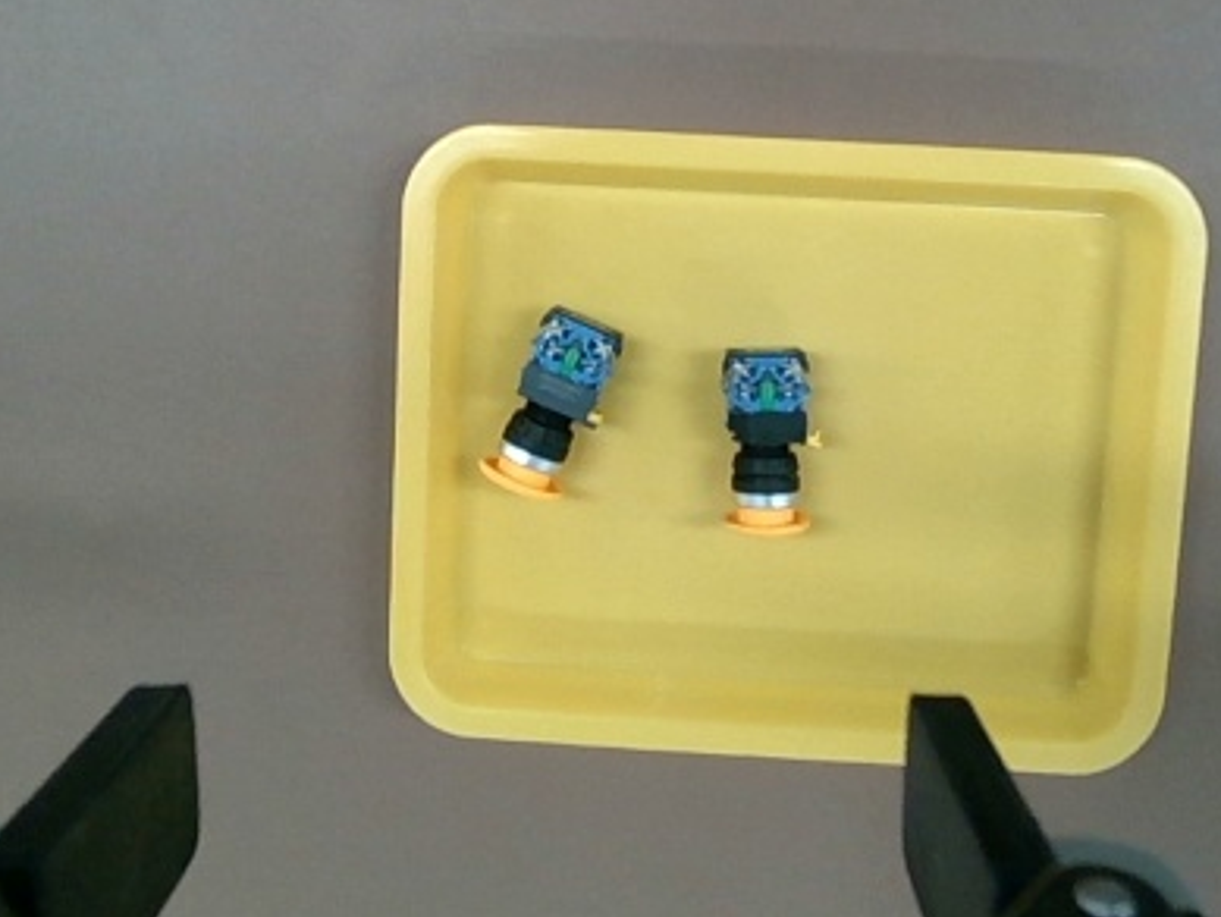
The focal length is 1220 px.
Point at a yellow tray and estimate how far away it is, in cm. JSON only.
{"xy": [990, 306], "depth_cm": 53.0}
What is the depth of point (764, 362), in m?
0.51
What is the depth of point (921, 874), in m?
0.14
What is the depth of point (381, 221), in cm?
53.7
